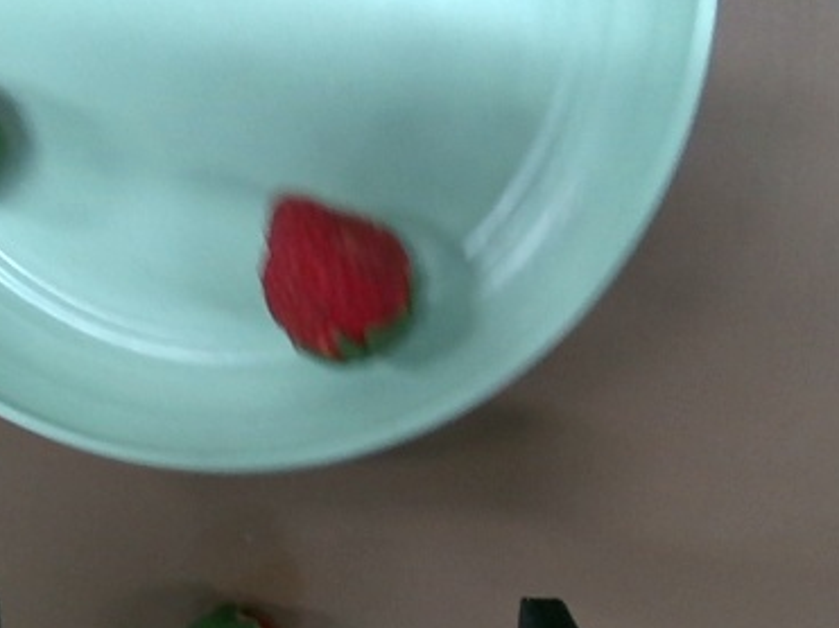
Verify: width of the red strawberry at 338,274 > 2 centimeters? Return a boolean.
True
Give me the depth of the red strawberry at 338,274. I need it in cm. Number only.
17.4
